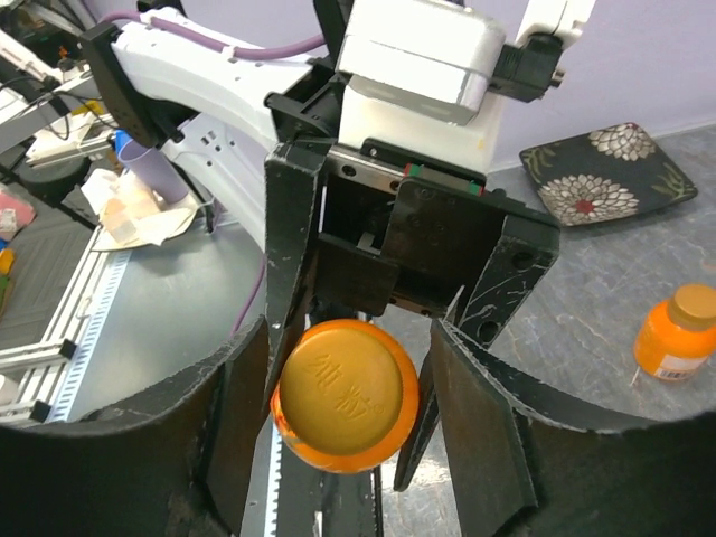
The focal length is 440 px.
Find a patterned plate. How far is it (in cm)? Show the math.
Location: (608, 173)
Opposite edges: (538, 193), (669, 159)
Span in pixels = sqrt((669 - 538)**2 + (193 - 159)**2) = 135 px
True span ~ 19.3 cm
Depth = focal length * true span / span in pixels = 440 * 19.3 / 135 = 62.9 cm
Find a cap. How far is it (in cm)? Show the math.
Location: (691, 304)
Opposite edges: (691, 283), (691, 330)
Span in pixels = 330 - 283 = 47 px
True span ~ 4.5 cm
Depth = focal length * true span / span in pixels = 440 * 4.5 / 47 = 42.1 cm
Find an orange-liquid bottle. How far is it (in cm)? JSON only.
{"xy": [675, 344], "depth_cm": 42.6}
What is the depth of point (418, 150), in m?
0.166
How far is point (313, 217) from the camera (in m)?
0.170
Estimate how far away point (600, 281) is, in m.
0.570
